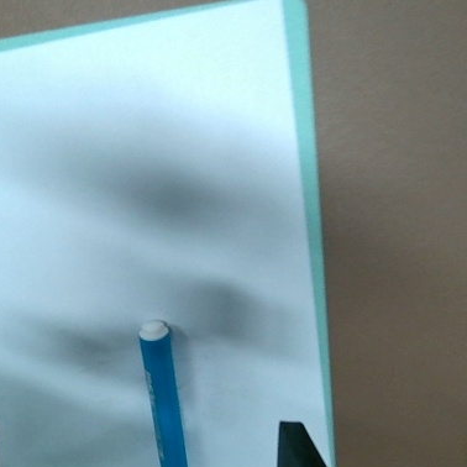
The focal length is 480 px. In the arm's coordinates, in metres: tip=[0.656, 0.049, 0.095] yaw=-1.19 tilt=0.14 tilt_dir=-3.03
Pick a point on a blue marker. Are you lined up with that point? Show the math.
Blue marker: at (155, 334)
Going straight down, the gripper lands at: (156, 334)
Error right in the image ≈ -0.001 m
Error up in the image ≈ -0.001 m
Image right, in the arm's axes = (cos(yaw), sin(yaw)) = (cos(-1.19), sin(-1.19)) = (0.372, -0.928)
Image up, in the arm's axes = (-sin(yaw), cos(yaw)) = (0.928, 0.372)
Move = error right × image right + error up × image up = -0.001 × (0.372, -0.928) + (-0.001) × (0.928, 0.372) = (-0.001, 0.001) m
Target = tip + move = (0.656, 0.049) + (-0.001, 0.001) = (0.655, 0.050) m
Length of the move = √((-0.001)² + 0.001²) = 0.001 m
Lined up (within 0.02 m)? 0.001 < 0.02, so yes
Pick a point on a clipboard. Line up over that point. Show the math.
Clipboard: at (80, 183)
Going straight down, the gripper lands at: (156, 334)
Error right in the image ≈ -0.037 m
Error up in the image ≈ 0.076 m
Image right, in the arm's axes = (cos(yaw), sin(yaw)) = (cos(-1.19), sin(-1.19)) = (0.372, -0.928)
Image up, in the arm's axes = (-sin(yaw), cos(yaw)) = (0.928, 0.372)
Move = error right × image right + error up × image up = -0.037 × (0.372, -0.928) + 0.076 × (0.928, 0.372) = (0.057, 0.063) m
Target = tip + move = (0.656, 0.049) + (0.057, 0.063) = (0.713, 0.112) m
Length of the move = √(0.057² + 0.063²) = 0.085 m
Lined up before the move (within 0.02 m)? 0.085 ≥ 0.02, so no
